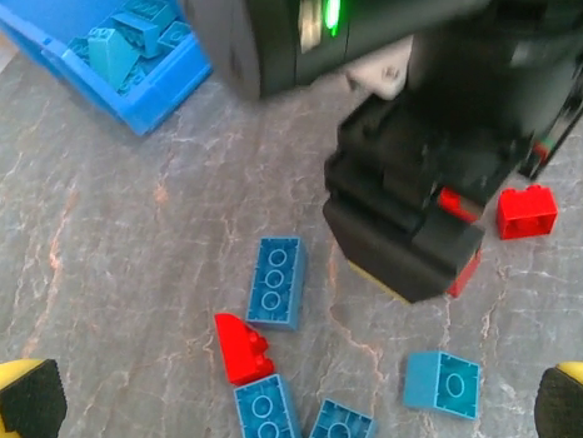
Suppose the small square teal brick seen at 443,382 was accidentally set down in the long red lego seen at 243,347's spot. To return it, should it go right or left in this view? right
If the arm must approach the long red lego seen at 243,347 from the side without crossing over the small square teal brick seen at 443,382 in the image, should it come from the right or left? left
